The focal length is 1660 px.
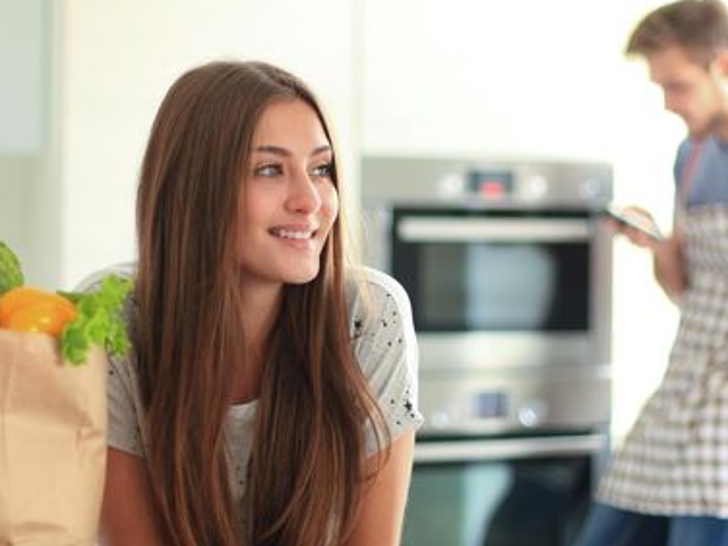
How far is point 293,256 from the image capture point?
57.3 inches

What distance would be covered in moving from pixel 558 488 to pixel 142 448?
6.48 feet

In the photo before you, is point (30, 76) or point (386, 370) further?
point (30, 76)

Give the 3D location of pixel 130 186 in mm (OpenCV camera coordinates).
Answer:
(-421, -156, 3014)

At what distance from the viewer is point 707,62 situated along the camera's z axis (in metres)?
2.72

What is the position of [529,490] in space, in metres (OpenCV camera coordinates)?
(0.33, 0.43, 3.30)

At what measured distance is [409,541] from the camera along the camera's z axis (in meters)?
3.24

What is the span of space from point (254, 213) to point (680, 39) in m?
1.45

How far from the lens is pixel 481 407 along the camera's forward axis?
3247mm

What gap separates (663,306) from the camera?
3391 millimetres

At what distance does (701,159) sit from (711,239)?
0.46 ft

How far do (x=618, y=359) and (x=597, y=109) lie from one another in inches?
20.0

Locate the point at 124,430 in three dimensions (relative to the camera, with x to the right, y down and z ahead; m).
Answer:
(-0.21, 0.14, 1.45)

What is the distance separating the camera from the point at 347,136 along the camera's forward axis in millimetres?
3134

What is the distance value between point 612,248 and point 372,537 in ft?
6.21

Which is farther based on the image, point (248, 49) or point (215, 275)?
point (248, 49)

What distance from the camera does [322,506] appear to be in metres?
1.45

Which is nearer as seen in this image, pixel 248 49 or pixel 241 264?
pixel 241 264

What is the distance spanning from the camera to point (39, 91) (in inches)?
122

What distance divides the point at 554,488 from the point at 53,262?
108 centimetres

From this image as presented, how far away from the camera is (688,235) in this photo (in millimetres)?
2885
